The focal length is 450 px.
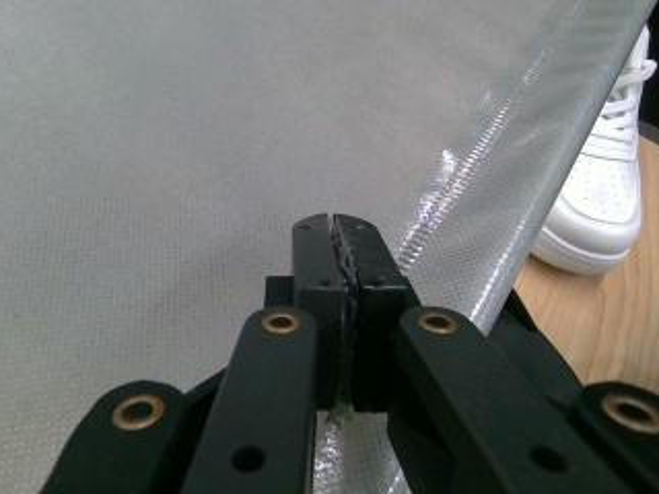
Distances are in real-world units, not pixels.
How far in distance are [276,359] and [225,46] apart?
174 millimetres

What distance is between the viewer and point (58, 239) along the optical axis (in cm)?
14.7

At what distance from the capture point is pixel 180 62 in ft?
0.623

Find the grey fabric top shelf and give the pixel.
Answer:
(56, 153)

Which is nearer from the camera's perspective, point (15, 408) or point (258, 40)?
point (15, 408)

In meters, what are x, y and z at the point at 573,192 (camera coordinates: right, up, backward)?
(0.175, 0.039, -0.340)

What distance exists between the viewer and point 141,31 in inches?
7.64

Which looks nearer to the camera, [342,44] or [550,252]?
[342,44]

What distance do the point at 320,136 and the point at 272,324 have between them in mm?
122

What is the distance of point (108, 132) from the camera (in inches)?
6.71

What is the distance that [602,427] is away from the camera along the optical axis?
0.058m

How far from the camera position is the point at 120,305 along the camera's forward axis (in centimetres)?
13.6

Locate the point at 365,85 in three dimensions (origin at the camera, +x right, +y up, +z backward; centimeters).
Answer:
(1.5, 7.1, -19.8)

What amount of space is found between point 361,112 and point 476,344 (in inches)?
5.56

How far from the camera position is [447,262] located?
0.121 m

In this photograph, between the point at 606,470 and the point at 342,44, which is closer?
the point at 606,470

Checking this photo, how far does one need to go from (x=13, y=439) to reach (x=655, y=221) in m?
0.490

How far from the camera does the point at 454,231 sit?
13.3 cm
